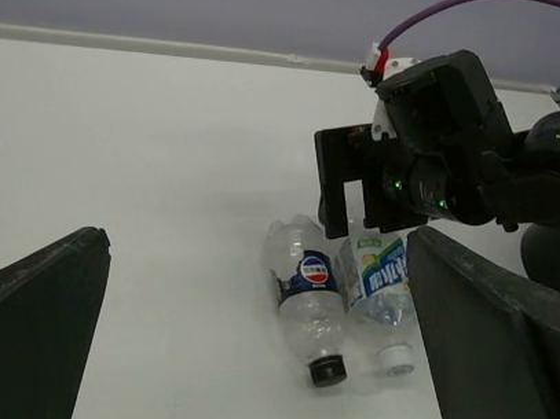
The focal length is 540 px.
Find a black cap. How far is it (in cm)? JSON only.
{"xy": [328, 370], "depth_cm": 44.5}
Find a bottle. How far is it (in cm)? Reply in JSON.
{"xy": [295, 250], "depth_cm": 49.3}
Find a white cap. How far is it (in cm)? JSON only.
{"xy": [395, 359], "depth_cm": 47.7}
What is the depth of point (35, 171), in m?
0.531
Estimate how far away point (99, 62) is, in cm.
66.9
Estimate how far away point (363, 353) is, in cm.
50.4
